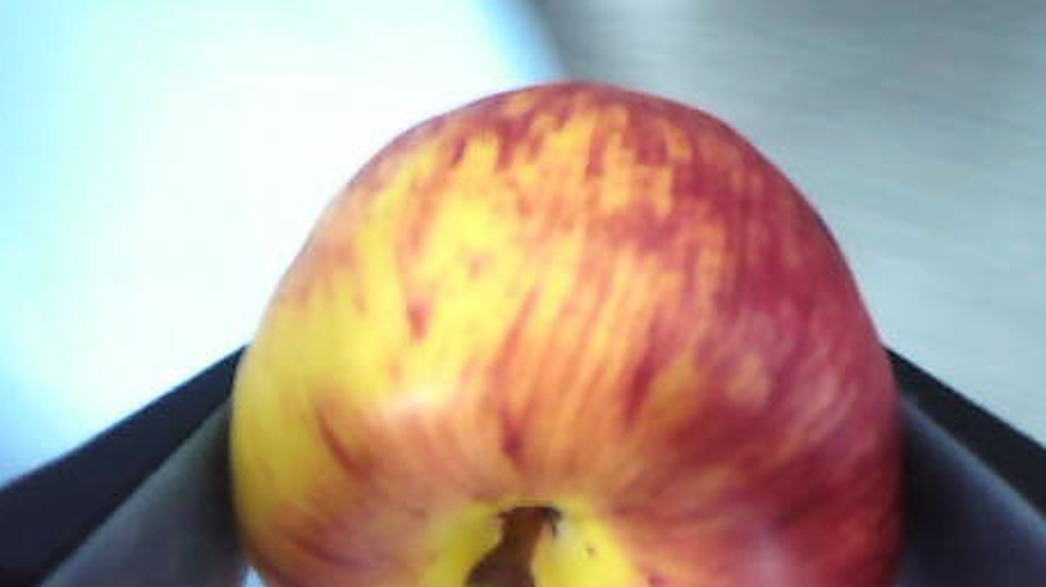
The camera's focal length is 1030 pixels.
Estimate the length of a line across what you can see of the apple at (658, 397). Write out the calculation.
Actual size ≈ 6.4 cm
Edges: (234, 397), (896, 397)
Size in pixels = 896 - 234 = 662 px
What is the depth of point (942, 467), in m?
0.102
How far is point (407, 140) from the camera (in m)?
0.101
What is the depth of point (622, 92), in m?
0.104
